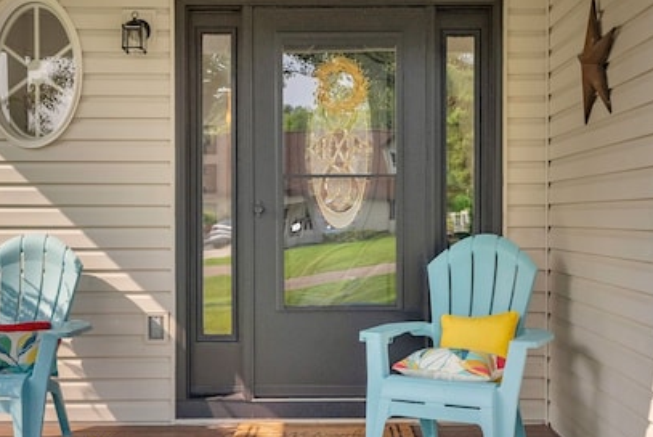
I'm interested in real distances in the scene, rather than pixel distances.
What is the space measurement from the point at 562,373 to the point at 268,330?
1.42m

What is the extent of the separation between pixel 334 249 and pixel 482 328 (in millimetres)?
962

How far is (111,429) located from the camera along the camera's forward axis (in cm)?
408

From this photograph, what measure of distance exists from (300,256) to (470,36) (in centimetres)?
139

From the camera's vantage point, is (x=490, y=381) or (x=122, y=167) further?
(x=122, y=167)

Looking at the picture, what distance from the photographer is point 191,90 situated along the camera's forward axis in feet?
14.1

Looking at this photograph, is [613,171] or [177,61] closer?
[613,171]

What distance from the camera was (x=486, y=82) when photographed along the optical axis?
429 cm

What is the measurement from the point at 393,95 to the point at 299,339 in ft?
4.24

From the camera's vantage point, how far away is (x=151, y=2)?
420cm

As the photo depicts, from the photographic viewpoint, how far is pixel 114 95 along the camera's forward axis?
4.20 m

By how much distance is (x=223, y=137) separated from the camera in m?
4.33

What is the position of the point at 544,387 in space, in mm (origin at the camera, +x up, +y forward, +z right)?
(-825, 4172, 1064)

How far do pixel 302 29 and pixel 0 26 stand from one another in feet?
4.82

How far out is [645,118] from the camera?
9.49 ft

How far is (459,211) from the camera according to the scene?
430 cm

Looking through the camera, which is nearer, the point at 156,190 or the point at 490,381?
the point at 490,381

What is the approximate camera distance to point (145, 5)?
4.20 metres

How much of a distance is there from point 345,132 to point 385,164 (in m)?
0.25

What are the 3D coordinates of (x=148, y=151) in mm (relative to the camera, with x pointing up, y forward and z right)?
(322, 4201, -863)

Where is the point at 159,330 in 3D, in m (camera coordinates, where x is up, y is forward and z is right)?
(-0.54, 4.20, -0.81)
